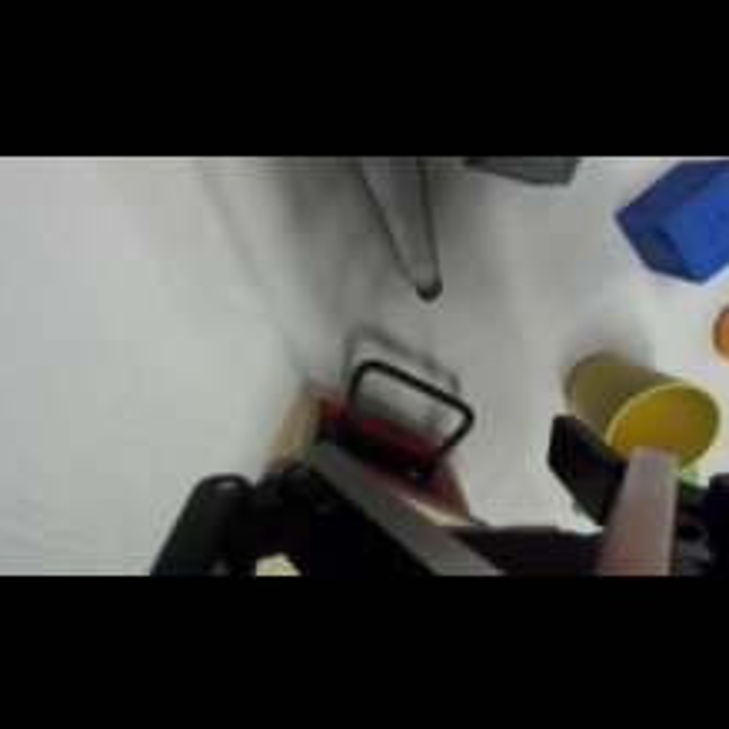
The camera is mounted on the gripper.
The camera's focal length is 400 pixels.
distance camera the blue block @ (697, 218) about 27 centimetres
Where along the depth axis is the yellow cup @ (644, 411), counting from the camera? about 36 centimetres
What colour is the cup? The cup is yellow.
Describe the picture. A dark gripper hovers over a white surface holding a red and wooden item with a black handle, a cup, a blue block and a few other partly visible objects.
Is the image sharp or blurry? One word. Blurry
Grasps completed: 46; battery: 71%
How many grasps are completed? 46 grasps
